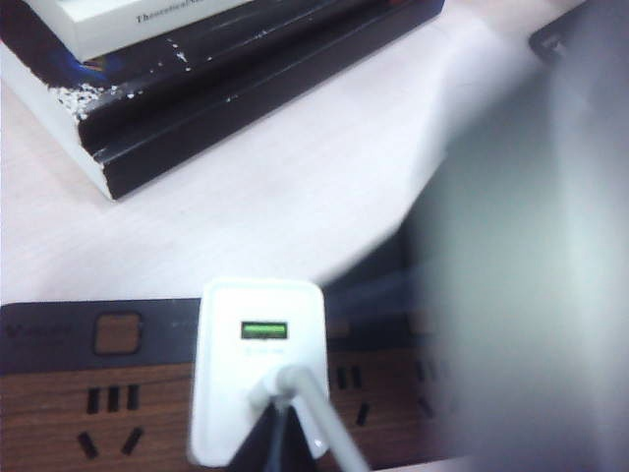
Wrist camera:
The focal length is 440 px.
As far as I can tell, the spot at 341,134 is 28 centimeters from the camera.
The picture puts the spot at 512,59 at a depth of 35 centimeters.
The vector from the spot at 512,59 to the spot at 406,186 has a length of 17 centimeters.
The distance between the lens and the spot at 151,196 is 23 centimeters.
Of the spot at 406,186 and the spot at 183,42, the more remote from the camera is the spot at 406,186.
